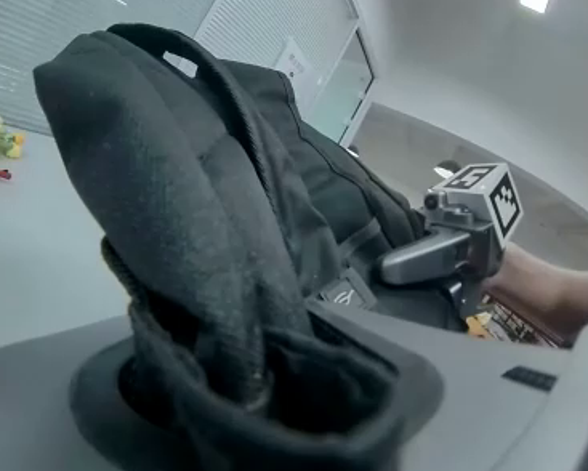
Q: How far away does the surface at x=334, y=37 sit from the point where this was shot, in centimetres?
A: 141.9 centimetres
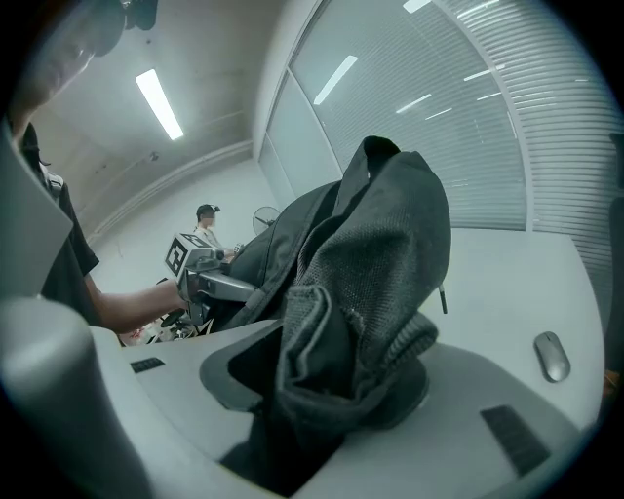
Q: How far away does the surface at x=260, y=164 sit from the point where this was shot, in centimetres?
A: 276.7 centimetres
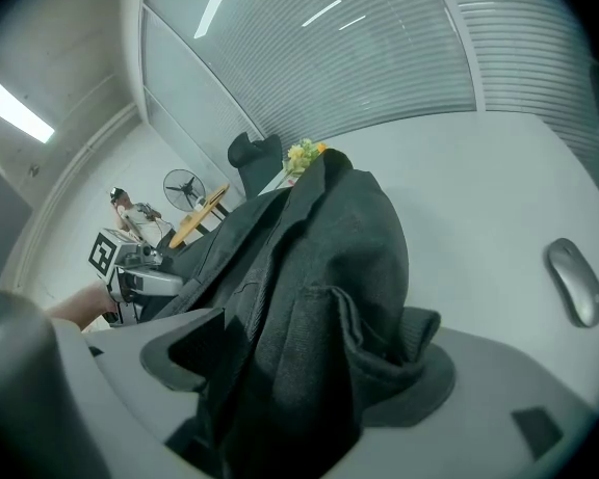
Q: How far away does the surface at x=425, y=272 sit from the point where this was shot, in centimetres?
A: 16.8 centimetres
